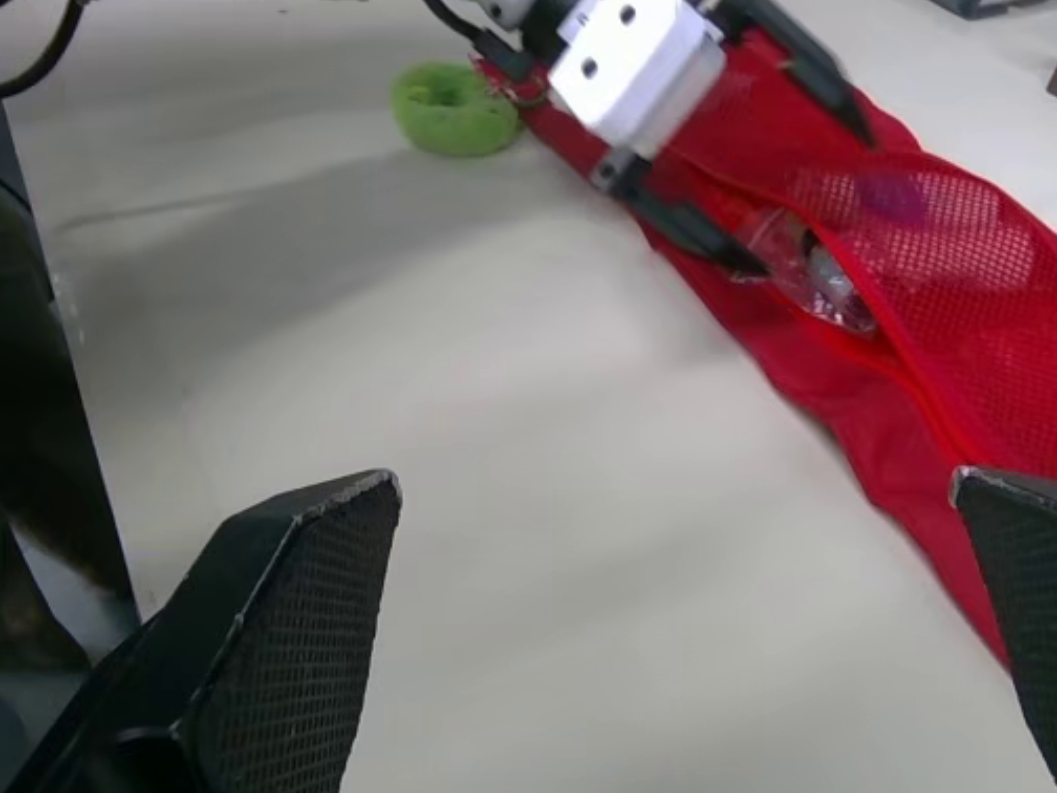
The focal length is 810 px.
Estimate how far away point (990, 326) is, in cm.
32.6
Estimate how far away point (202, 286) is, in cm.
33.4
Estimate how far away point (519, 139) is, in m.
0.414
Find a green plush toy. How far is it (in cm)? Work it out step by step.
Pixel: (447, 108)
Edge pixels: (393, 110), (514, 110)
Size in the image = 514 - 393 = 121 px
Physical size ~ 6.0 cm
Depth = focal length * physical size / size in the image = 810 * 6.0 / 121 = 40.2 cm
